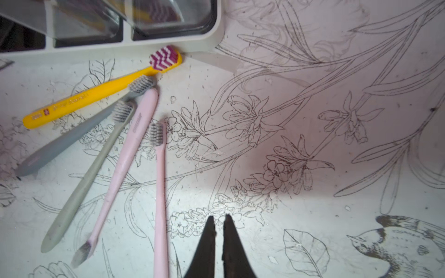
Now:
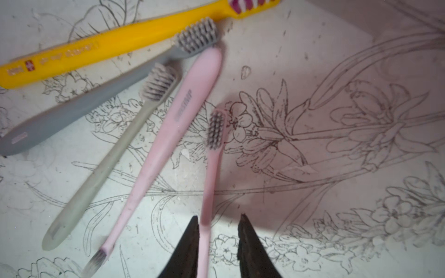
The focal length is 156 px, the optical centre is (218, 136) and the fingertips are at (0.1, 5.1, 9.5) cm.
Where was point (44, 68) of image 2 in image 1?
[55, 113]
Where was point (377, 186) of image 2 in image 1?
[260, 156]
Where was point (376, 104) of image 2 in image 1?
[244, 106]
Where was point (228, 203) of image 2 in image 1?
[175, 186]
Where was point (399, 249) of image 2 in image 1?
[287, 198]
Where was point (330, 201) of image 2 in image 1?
[237, 171]
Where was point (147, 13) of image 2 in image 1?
[116, 75]
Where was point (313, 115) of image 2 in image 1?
[213, 118]
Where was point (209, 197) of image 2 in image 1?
[160, 182]
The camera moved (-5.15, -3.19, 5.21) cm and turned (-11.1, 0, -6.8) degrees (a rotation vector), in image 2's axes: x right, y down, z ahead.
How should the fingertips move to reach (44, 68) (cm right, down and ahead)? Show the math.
Match in image 1: (55, 113)
Lens distortion: small
Corrected for the turn = (55, 113) rotated by (11.1, 0, 6.8) degrees = (51, 60)
Parallax in y = 60 - 68 = -8 px, too small to triangulate
Depth ~ 9.5 cm
Right of the camera ~ -10.6 cm
Down from the camera ~ -3.8 cm
Offset = (right, down, depth) - fingertips = (-10.6, -3.8, 9.5) - (0.1, 5.1, 9.5) = (-10.7, -8.9, 0.0) cm
Between the fingers? no
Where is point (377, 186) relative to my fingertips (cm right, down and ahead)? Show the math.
Match in image 1: (260, 156)
Lens distortion: small
Corrected for the turn = (260, 156) rotated by (11.1, 0, 6.8) degrees = (259, 131)
Parallax in x = 259 - 377 = -118 px
Pixels from centre = 259 - 218 = 41 px
Depth = (focal length * move right - pixels from centre * move ahead) / parallax = (156 * (-5.15) - 41 * 5.21) / (-118) = (-803.4 - 213.61) / (-118) = -1017.01 / (-118) = 8.6 cm
Right of the camera ~ 8.8 cm
Down from the camera ~ 2.6 cm
Offset = (right, down, depth) - fingertips = (8.8, 2.6, 8.6) - (0.1, 5.1, 9.5) = (8.7, -2.5, -0.9) cm
Between the fingers? no
